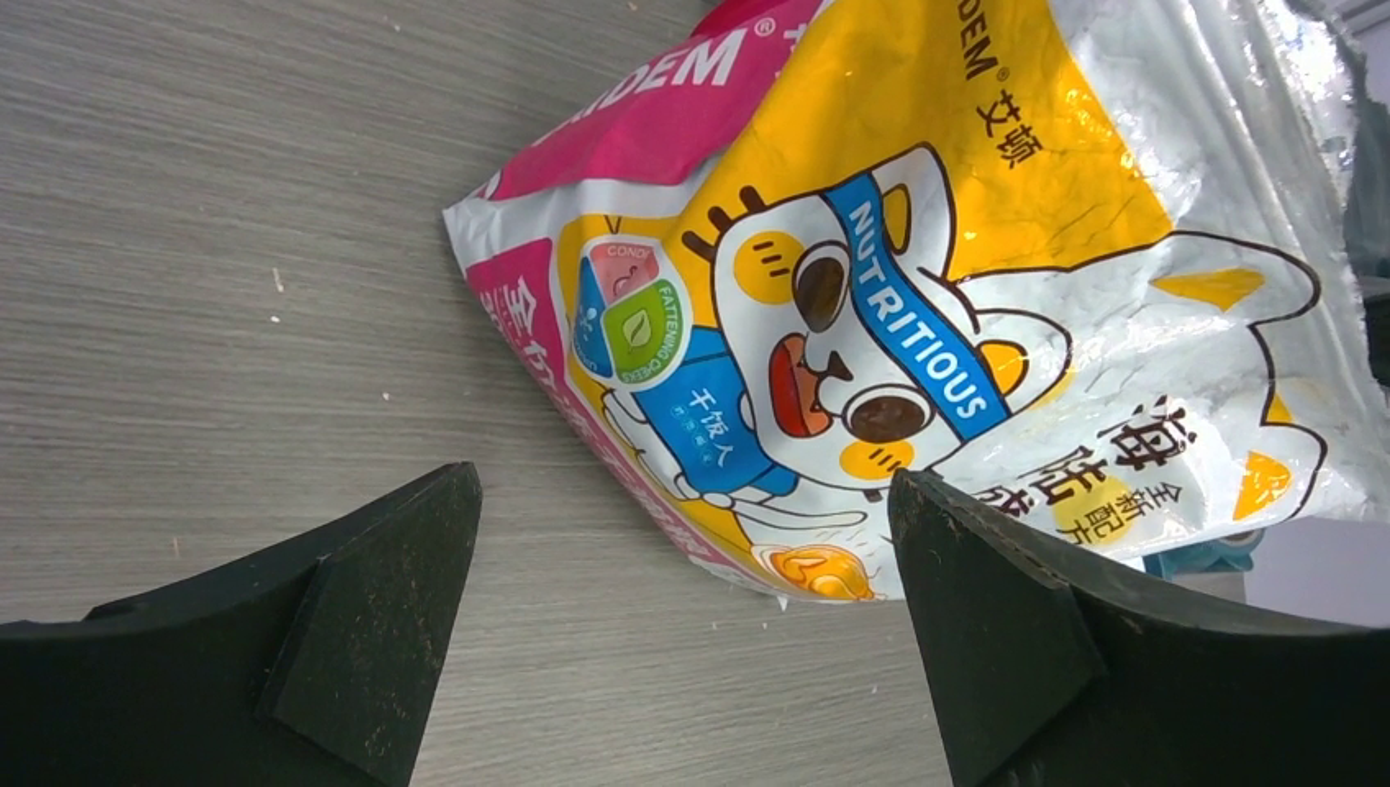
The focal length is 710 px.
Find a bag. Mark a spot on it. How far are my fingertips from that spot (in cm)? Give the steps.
Where the fingertips would meet: at (679, 483), depth ≈ 14.9 cm
Bag: at (918, 236), depth ≈ 17.2 cm
Ahead = object depth - fingertip depth = 17.2 - 14.9 = 2.3 cm
Right of the fingertips ≈ 5.8 cm
Down from the fingertips ≈ -5.7 cm
Distance = √(ahead² + right² + down²) = √(2.3² + 5.8² + (-5.7)²) = 8.5 cm
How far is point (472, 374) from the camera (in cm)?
34.5
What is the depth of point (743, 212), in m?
0.203
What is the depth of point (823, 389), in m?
0.206
